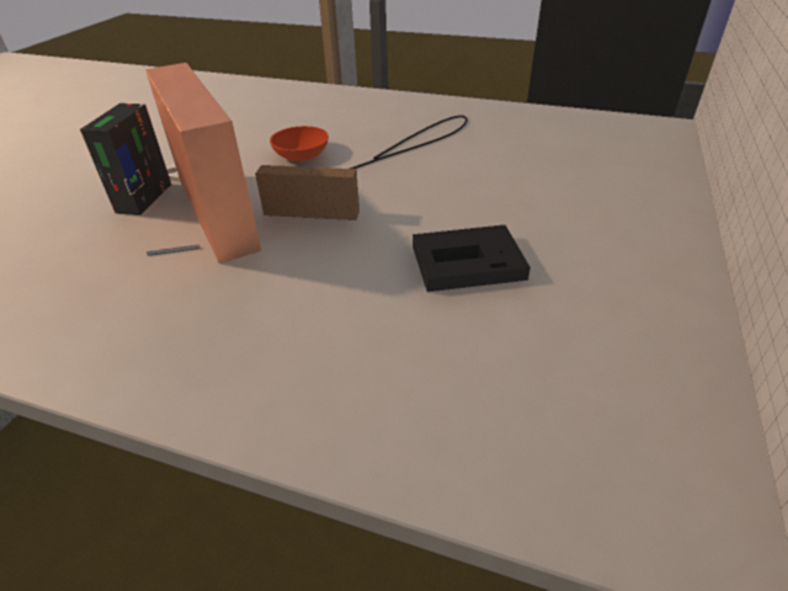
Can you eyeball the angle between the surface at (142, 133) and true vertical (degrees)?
0

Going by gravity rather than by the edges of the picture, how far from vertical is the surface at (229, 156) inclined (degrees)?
0

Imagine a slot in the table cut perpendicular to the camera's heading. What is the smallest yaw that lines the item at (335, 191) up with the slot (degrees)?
8

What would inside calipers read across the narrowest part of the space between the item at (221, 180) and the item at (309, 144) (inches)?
3.7

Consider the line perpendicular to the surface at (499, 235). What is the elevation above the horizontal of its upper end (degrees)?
90

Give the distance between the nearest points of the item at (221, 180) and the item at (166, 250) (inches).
0.5

